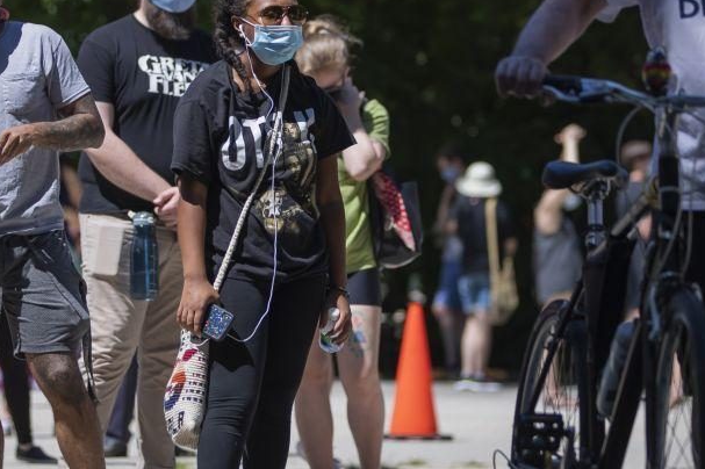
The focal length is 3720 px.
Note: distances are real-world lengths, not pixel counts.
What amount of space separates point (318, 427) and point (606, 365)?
5901 millimetres

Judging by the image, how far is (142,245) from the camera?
13.9 m

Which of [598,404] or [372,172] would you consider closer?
[598,404]

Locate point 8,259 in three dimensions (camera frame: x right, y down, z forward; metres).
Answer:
(-1.11, 0.08, 12.00)

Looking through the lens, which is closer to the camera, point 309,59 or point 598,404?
point 598,404

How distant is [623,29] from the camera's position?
4170 cm

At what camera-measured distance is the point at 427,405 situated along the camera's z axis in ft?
76.7

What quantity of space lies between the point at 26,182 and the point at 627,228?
344 cm

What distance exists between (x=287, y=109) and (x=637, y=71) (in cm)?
3017

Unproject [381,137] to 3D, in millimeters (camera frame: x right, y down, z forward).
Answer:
(121, -404, 15518)

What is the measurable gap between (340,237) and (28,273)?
1125 millimetres

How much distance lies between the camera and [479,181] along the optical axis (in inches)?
1444

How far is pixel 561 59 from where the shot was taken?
42.8 metres

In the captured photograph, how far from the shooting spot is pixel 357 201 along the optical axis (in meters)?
15.6

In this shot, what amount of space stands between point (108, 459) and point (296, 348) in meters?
8.47

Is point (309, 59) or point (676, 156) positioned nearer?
point (676, 156)

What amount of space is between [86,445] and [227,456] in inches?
49.0

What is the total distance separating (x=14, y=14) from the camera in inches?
1510

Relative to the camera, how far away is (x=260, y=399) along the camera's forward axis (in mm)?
11234

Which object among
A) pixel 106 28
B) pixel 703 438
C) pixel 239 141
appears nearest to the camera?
pixel 703 438

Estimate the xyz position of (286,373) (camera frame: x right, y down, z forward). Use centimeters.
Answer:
(-20, 42, 1122)

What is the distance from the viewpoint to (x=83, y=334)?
12050 millimetres

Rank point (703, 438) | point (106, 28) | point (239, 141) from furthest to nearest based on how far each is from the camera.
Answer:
point (106, 28)
point (239, 141)
point (703, 438)
